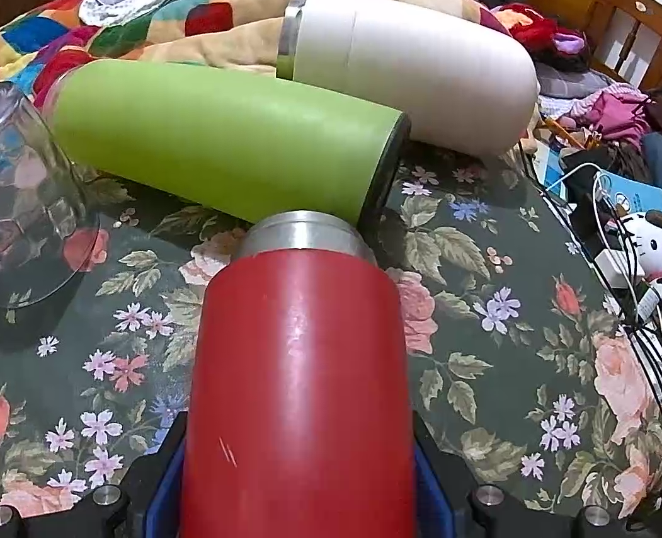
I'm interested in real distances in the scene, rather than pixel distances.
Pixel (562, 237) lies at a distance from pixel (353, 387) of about 19.4 cm.
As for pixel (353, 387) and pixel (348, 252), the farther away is pixel (348, 252).
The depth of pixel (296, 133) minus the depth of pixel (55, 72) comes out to -26.8 cm.
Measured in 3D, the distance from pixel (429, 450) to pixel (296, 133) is 10.8 cm.
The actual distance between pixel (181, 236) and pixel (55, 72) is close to 48.1 cm.
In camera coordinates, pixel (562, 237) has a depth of 20.7 cm.
